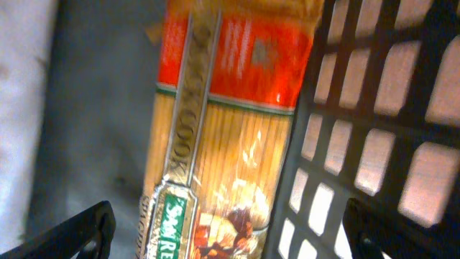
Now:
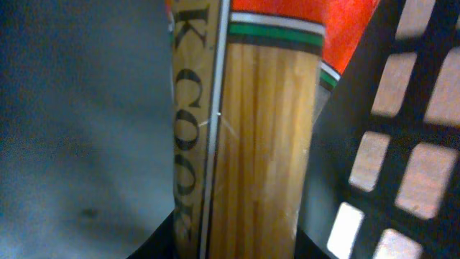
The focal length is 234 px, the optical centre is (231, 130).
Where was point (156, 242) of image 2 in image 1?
on the gripper
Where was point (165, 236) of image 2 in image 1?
on the gripper
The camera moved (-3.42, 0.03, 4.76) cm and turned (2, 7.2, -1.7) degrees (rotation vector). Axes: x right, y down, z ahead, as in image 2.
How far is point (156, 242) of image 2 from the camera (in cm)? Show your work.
Same point in image 1: it moves with the camera, so can't triangulate
Depth by eye: about 6.5 cm
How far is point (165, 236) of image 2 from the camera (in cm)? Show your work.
Same point in image 1: it moves with the camera, so can't triangulate
Depth by eye: about 6.8 cm
